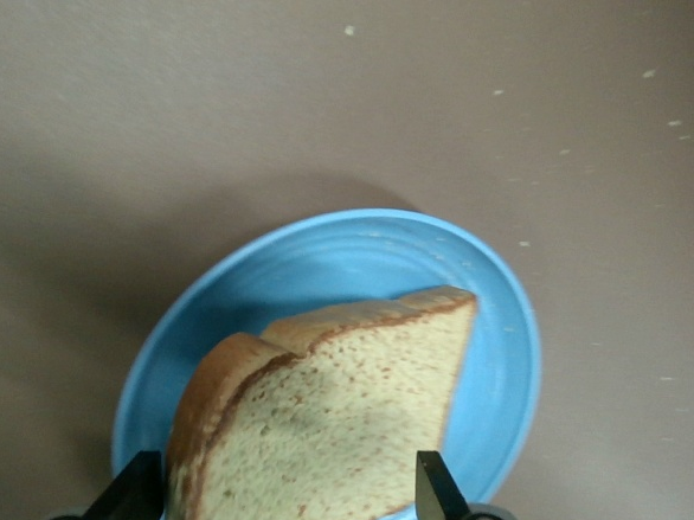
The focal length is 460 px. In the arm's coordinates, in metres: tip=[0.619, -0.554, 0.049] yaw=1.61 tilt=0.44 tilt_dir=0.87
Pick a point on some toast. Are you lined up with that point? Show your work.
Toast: pixel (327, 437)
Where the gripper would land: (290, 462)
Error right in the image: about 0.014 m
Error up in the image: about 0.006 m
Image right, in the arm's axes = (cos(yaw), sin(yaw)) = (cos(1.61), sin(1.61)) = (-0.039, 0.999)
Image up, in the arm's axes = (-sin(yaw), cos(yaw)) = (-0.999, -0.039)
Move = error right * image right + error up * image up = 0.014 * (-0.039, 0.999) + 0.006 * (-0.999, -0.039) = (-0.007, 0.014) m
Target = tip + move = (0.619, -0.554) + (-0.007, 0.014) = (0.612, -0.540) m
Length of the move = sqrt((-0.007)^2 + 0.014^2) = 0.016 m
Lined up (within 0.02 m)? 0.016 < 0.02, so yes
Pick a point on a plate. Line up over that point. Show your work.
Plate: pixel (492, 355)
Where the gripper would land: (290, 462)
Error right in the image: about 0.116 m
Error up in the image: about -0.001 m
Image right, in the arm's axes = (cos(yaw), sin(yaw)) = (cos(1.61), sin(1.61)) = (-0.039, 0.999)
Image up, in the arm's axes = (-sin(yaw), cos(yaw)) = (-0.999, -0.039)
Move = error right * image right + error up * image up = 0.116 * (-0.039, 0.999) + (-0.001) * (-0.999, -0.039) = (-0.004, 0.116) m
Target = tip + move = (0.619, -0.554) + (-0.004, 0.116) = (0.615, -0.438) m
Length of the move = sqrt((-0.004)^2 + 0.116^2) = 0.116 m
Lined up before moving (within 0.02 m)? 0.116 >= 0.02, so no
